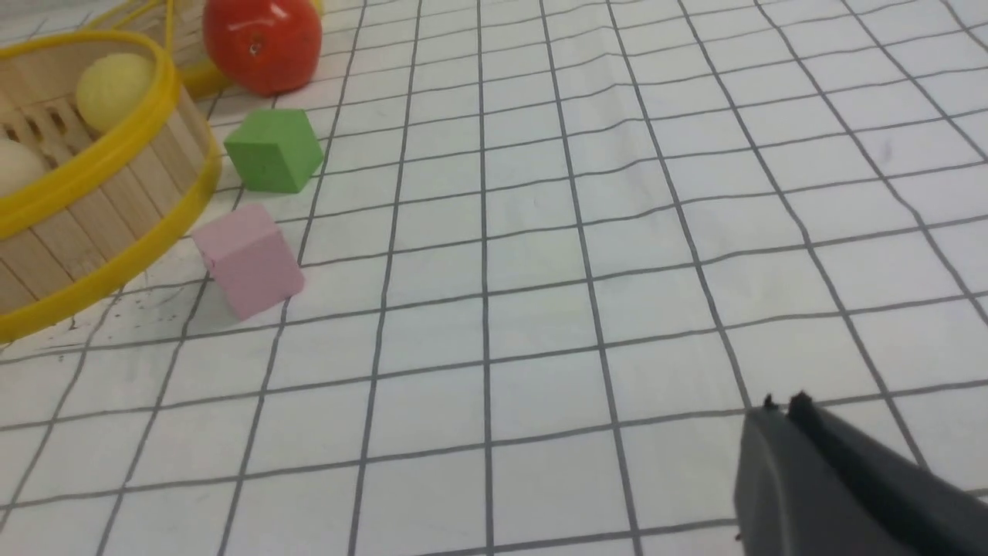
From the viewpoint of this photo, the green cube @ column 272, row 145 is 39 cm away.
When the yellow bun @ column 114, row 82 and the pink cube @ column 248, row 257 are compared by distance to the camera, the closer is the pink cube.
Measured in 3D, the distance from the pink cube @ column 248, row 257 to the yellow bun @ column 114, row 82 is 18 cm.
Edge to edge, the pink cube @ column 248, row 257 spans 4 cm.
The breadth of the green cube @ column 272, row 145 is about 5 cm.
